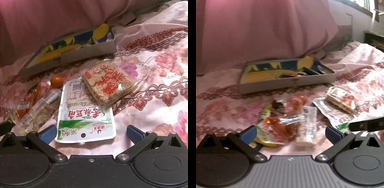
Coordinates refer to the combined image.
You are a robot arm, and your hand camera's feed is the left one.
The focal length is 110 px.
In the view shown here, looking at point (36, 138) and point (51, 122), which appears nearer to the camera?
point (36, 138)

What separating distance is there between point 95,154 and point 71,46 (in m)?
0.418

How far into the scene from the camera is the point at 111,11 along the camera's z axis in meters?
0.410

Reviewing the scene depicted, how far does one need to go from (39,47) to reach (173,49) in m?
0.663

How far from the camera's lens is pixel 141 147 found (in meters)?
0.064

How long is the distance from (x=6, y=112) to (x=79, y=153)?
1.029ft

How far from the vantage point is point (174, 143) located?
2.66 inches

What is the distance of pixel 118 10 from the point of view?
0.403 m

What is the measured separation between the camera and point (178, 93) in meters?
0.143

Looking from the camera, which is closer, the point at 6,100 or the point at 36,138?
the point at 36,138

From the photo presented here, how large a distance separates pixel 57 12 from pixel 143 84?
619mm

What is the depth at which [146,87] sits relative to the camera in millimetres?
182

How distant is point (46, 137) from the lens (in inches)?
3.83

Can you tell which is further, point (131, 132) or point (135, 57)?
point (135, 57)

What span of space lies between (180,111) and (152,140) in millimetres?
107

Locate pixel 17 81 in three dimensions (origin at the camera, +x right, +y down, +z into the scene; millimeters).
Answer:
(-326, -60, 380)

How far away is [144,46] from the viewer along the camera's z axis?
268 mm

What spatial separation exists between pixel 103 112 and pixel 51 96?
120mm

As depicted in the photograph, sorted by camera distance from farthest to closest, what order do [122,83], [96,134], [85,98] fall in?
[85,98] → [122,83] → [96,134]

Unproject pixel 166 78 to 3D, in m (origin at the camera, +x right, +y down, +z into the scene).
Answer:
(0.143, -0.033, 0.177)

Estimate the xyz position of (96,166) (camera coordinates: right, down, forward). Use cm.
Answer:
(0.2, 3.8, 4.8)

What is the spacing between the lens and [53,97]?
0.220 m

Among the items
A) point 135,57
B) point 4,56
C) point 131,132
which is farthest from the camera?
point 4,56
